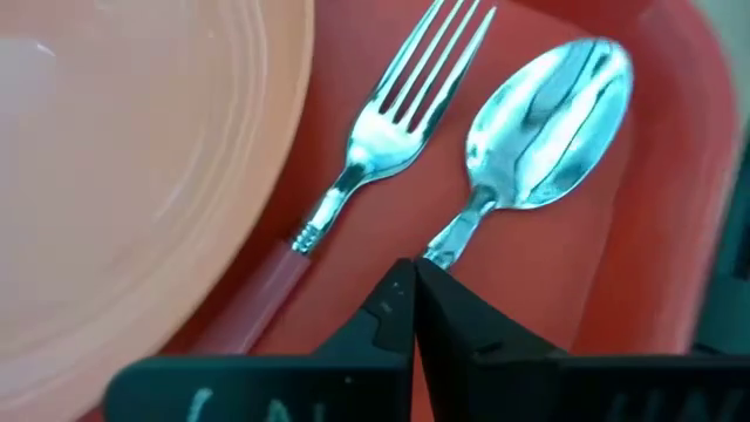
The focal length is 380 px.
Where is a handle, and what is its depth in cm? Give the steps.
Location: (232, 333)
Opposite edges: (236, 294), (269, 321)
Span in pixels = sqrt((269 - 236)**2 + (321 - 294)**2) = 43 px
True span ~ 1.4 cm
Distance = focal length * true span / span in pixels = 380 * 1.4 / 43 = 12.4 cm
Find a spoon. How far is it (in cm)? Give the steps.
Location: (547, 121)
Opposite edges: (478, 112), (568, 192)
Span in pixels = sqrt((568 - 478)**2 + (192 - 112)**2) = 120 px
True span ~ 4.2 cm
Distance = focal length * true span / span in pixels = 380 * 4.2 / 120 = 13.3 cm
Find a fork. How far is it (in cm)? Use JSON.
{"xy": [383, 145], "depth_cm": 13.9}
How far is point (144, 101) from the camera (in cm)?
13.9
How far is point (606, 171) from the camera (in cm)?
14.2
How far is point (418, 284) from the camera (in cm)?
8.9
